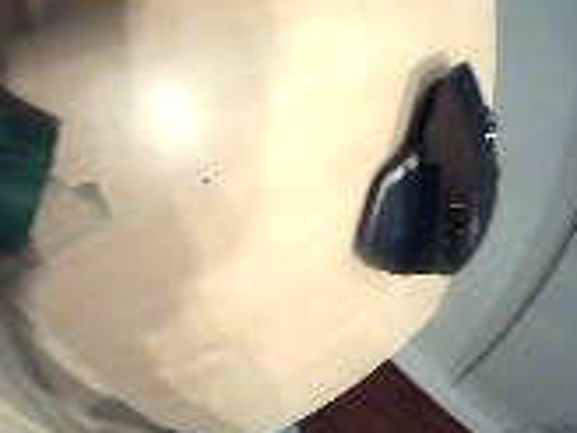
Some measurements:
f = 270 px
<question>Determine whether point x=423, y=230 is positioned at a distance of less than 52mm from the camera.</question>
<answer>No.</answer>
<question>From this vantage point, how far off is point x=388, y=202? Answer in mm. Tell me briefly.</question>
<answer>Point x=388, y=202 is at a depth of 118mm.</answer>
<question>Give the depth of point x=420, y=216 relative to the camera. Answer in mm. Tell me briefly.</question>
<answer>In camera coordinates, point x=420, y=216 has a depth of 124mm.</answer>
